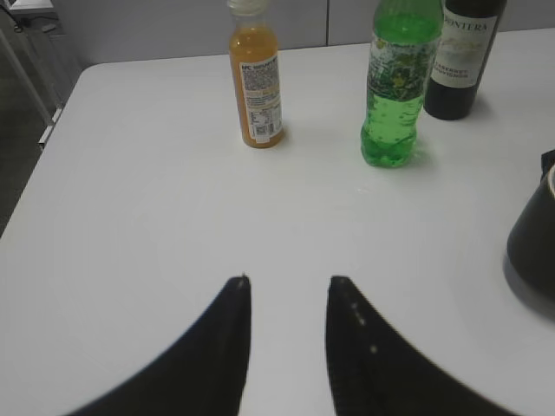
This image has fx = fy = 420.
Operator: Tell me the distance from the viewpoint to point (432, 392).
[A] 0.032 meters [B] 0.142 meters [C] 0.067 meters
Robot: C
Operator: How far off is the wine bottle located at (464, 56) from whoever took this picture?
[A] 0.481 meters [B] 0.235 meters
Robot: A
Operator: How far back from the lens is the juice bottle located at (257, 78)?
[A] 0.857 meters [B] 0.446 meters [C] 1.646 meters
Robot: B
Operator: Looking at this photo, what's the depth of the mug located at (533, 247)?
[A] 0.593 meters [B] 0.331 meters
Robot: B
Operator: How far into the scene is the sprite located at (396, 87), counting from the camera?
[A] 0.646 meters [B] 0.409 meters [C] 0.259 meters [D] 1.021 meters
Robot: B
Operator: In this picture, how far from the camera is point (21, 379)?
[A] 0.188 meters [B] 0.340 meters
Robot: B
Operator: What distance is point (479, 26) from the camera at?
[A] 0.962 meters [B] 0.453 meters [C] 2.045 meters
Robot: B
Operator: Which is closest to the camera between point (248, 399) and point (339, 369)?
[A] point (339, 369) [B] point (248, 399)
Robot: A
